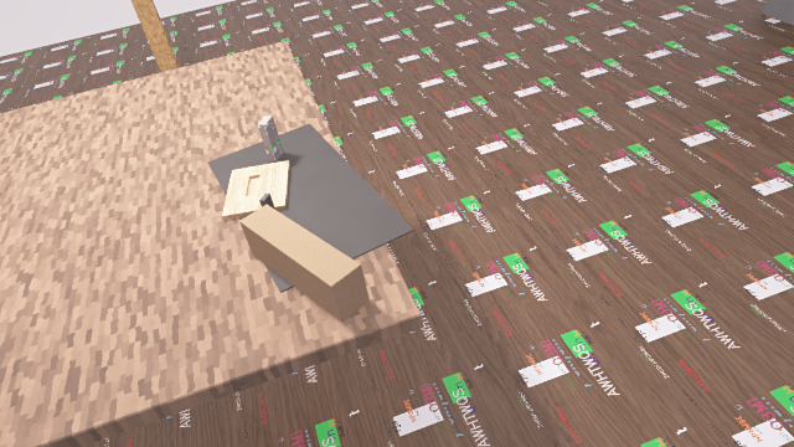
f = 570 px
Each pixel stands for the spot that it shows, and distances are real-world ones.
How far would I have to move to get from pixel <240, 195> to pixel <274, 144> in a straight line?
137 mm
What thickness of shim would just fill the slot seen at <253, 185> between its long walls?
22 mm
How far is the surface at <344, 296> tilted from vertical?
0°
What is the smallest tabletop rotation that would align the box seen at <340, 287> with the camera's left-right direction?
46°
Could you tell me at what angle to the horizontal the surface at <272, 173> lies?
0°
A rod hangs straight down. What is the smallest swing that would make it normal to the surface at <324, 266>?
0°
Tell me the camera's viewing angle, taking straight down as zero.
51°
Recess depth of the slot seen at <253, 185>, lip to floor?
7 mm
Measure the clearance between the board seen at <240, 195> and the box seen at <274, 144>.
17 mm
